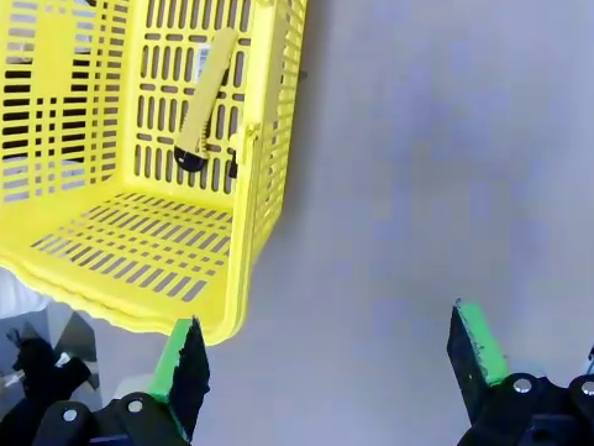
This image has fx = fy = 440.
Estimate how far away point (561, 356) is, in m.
0.409
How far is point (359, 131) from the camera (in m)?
0.409
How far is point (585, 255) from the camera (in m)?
0.382
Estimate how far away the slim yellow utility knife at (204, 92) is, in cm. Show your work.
Real span ≈ 14.4 cm
Endpoints: (185, 169), (221, 29)
Apparent span = √((221 − 185)² + (169 − 29)²) = 145 px
Depth = focal length × real span ÷ apparent span = 440 × 14.4 ÷ 145 = 43.7 cm
